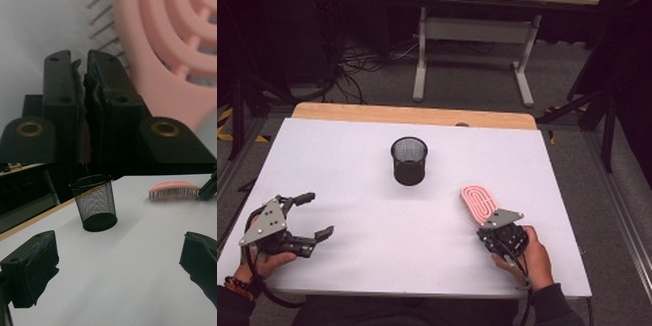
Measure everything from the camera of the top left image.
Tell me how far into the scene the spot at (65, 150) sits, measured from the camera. Judging by eye, the spot at (65, 150) is 71 millimeters from the camera.
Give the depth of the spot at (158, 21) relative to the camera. The distance between the lens and the spot at (158, 21) is 91 millimeters.
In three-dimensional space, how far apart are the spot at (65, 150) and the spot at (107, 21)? The spot at (65, 150) and the spot at (107, 21) sit about 76 millimeters from each other.
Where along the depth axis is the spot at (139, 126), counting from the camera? The spot at (139, 126) has a depth from the camera of 69 millimeters.
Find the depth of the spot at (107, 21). The camera sees the spot at (107, 21) at a depth of 135 millimeters.
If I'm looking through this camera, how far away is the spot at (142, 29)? The spot at (142, 29) appears at a camera distance of 92 millimeters.
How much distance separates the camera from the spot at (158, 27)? The image puts the spot at (158, 27) at a depth of 91 millimeters.
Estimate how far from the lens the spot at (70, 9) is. The distance between the lens and the spot at (70, 9) is 131 millimeters.
